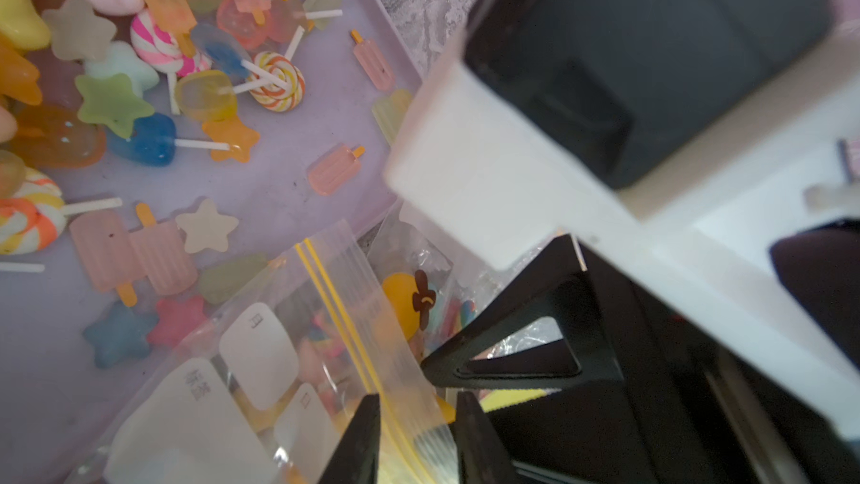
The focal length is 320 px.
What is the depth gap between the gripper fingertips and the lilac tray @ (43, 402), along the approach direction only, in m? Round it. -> Around 0.01 m
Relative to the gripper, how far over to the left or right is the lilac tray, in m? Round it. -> 0.13 m left
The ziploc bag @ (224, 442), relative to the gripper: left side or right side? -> Left
